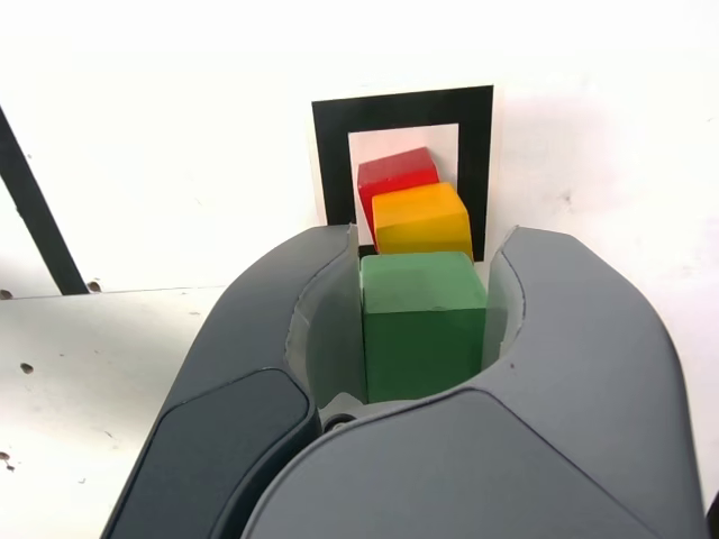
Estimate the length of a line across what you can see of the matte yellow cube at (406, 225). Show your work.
True size ≈ 4.0 cm
Edges: (374, 228), (467, 220)
Size in pixels = √((467 - 374)² + (228 - 220)²) = 93 px
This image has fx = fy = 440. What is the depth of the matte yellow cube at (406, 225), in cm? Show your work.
Distance = focal length · true size / size in pixels = 440 · 4.0 / 93 = 18.9 cm
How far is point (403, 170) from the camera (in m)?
0.23
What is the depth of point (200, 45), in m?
0.22
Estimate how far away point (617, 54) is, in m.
0.22
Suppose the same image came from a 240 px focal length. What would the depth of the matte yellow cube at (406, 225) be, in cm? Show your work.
Distance = focal length · true size / size in pixels = 240 · 4.0 / 93 = 10.3 cm
